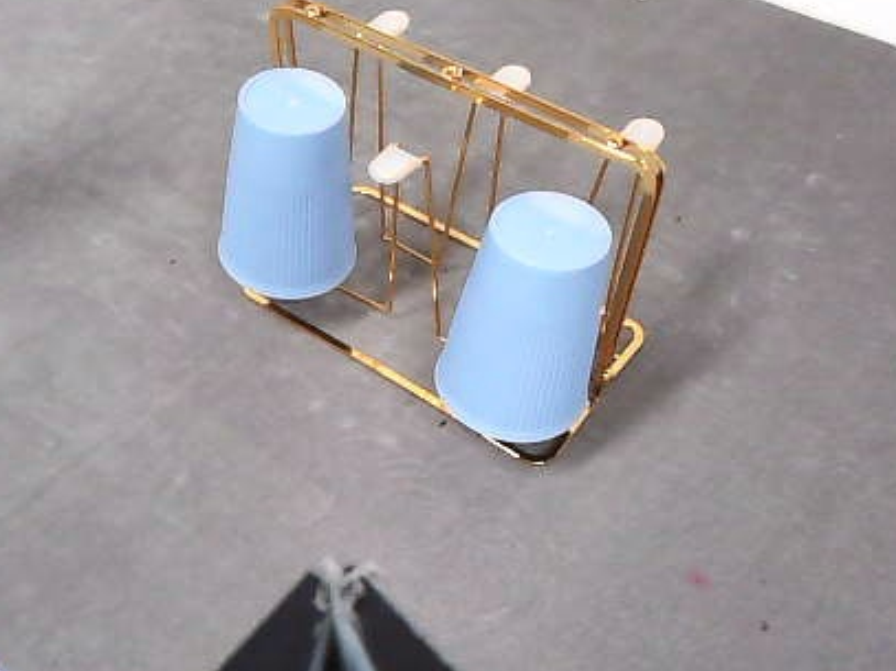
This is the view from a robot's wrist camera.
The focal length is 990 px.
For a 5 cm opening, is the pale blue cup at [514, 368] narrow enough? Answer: nope
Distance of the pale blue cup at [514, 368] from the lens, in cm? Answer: roughly 47.5 cm
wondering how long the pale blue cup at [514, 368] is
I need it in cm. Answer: roughly 12.4 cm
